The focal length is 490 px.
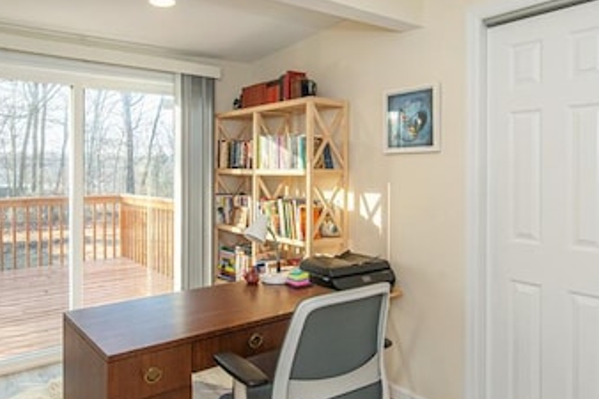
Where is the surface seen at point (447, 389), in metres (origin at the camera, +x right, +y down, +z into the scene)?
(0.80, 1.02, 2.59)

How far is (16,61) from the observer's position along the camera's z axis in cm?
320

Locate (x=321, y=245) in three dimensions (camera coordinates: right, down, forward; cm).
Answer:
(14, 30, 312)

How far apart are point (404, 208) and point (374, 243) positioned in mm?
335

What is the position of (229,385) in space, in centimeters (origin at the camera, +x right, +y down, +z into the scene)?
(-46, 122, 317)

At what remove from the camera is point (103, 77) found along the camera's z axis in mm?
3591

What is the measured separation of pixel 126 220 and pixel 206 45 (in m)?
1.49

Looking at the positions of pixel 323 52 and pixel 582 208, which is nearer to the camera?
pixel 582 208

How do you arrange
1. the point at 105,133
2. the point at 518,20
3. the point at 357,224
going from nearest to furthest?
the point at 518,20 → the point at 357,224 → the point at 105,133

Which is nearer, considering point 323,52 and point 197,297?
point 197,297

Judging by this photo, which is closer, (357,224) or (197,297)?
(197,297)

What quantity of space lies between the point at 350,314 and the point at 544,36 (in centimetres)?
160

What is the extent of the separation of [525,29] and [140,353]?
2.17 metres

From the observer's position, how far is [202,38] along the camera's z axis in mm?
3437

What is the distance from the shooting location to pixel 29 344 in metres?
3.42

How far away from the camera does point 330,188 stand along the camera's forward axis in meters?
3.26

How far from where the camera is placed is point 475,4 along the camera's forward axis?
7.88ft

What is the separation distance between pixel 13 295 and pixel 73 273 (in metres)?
0.41

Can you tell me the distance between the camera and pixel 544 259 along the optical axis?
7.37ft

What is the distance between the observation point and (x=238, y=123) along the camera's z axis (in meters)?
4.07

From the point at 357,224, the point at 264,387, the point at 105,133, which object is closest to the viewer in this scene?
the point at 264,387

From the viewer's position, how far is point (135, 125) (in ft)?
12.5

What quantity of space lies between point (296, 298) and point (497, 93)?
1.41 meters
